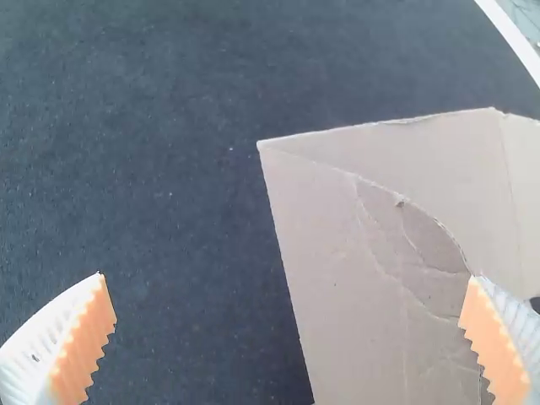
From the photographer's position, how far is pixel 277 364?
11.18 inches

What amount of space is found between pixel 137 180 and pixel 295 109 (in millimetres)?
150

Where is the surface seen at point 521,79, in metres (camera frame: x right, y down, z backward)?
(0.342, -0.195, -0.587)

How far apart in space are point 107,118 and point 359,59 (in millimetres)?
261

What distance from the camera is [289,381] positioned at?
281mm

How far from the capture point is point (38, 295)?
9.64 inches

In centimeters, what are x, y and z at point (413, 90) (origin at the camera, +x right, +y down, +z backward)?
(12.9, -12.6, -46.0)

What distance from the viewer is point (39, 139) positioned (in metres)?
0.289

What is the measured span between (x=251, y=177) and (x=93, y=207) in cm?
11.8

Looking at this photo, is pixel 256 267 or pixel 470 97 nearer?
pixel 256 267

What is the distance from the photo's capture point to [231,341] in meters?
0.281

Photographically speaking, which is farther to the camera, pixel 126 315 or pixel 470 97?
pixel 470 97

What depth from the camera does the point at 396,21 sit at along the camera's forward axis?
0.519 meters

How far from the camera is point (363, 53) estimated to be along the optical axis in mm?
458

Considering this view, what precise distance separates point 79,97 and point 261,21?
200 mm

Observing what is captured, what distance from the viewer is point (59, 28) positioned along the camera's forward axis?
0.338m

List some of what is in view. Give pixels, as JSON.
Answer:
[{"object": "lid", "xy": [380, 270]}]
